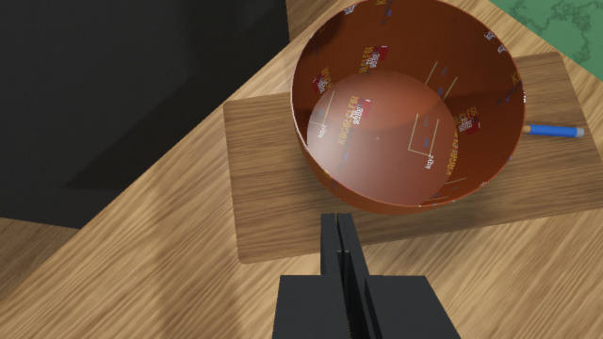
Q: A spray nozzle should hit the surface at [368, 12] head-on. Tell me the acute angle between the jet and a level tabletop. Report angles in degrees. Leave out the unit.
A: 1
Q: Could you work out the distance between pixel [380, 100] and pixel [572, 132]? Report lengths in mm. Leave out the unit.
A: 244
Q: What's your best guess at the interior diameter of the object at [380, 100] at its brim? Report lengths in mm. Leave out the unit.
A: 223
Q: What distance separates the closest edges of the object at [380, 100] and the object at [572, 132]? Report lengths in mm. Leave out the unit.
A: 58
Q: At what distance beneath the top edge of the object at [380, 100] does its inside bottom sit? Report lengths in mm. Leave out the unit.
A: 128
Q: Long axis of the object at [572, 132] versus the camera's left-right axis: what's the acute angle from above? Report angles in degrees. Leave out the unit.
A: 5
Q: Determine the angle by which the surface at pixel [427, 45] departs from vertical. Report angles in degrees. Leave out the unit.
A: 5
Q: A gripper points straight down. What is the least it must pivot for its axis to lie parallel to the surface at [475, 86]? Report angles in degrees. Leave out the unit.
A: 5
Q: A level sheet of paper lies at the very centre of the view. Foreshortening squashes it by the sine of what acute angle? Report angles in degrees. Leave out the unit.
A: 75
